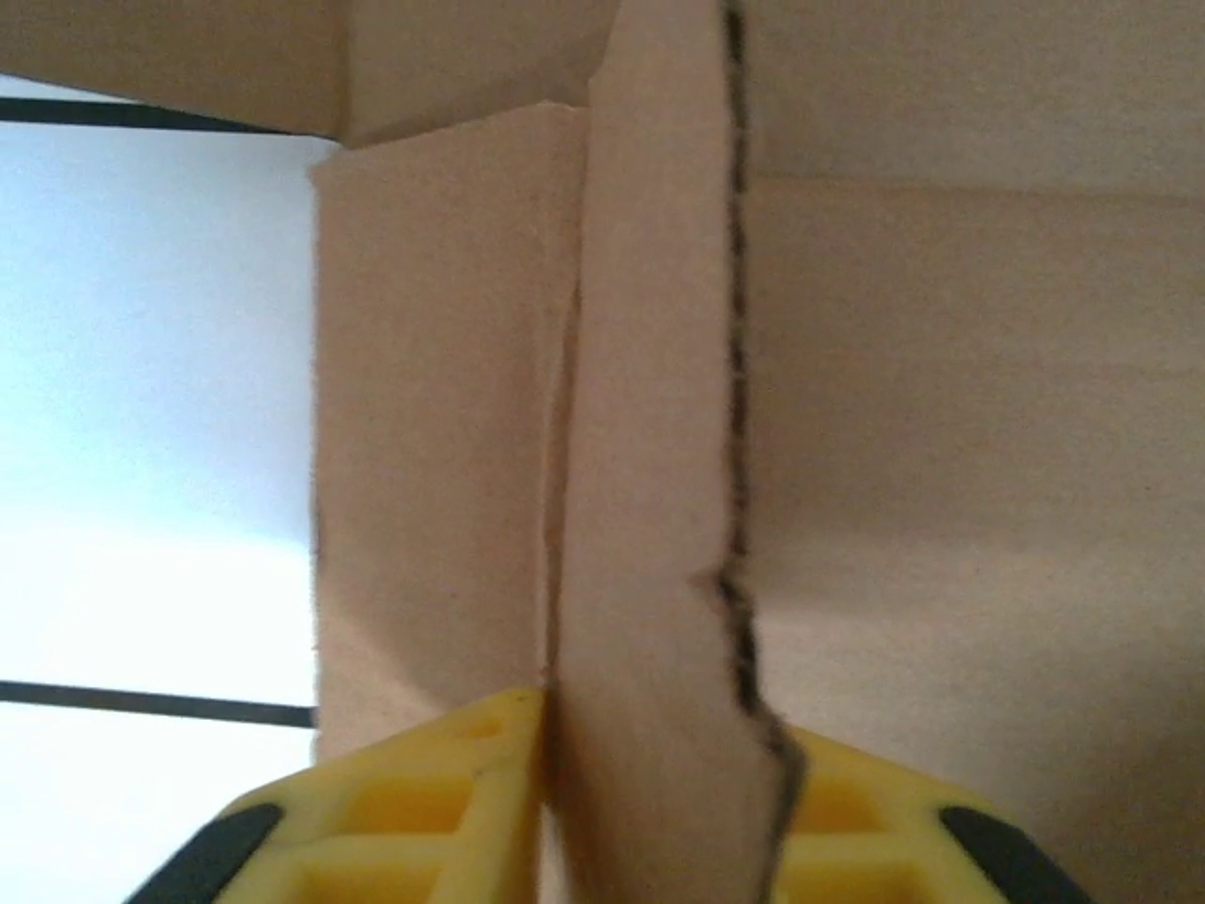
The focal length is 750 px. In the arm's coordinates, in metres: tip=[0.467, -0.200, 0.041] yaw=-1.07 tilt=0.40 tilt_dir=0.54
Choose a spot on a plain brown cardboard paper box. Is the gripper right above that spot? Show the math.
Plain brown cardboard paper box: pixel (976, 221)
Where the gripper would land: (610, 727)
Offset right in the image ≈ 0.057 m
Offset up in the image ≈ 0.069 m
Image right, in the arm's axes = (cos(yaw), sin(yaw)) = (cos(-1.07), sin(-1.07)) = (0.480, -0.877)
Image up, in the arm's axes = (-sin(yaw), cos(yaw)) = (0.877, 0.480)
Move = offset right · image right + offset up · image up = 0.057 · (0.480, -0.877) + 0.069 · (0.877, 0.480) = (0.088, -0.017) m
Goal = tip + move = (0.467, -0.200) + (0.088, -0.017) = (0.555, -0.217) m
Length of the move = √(0.088² + (-0.017)²) = 0.090 m
Lined up (within 0.02 m)? 0.090 ≥ 0.02, so no
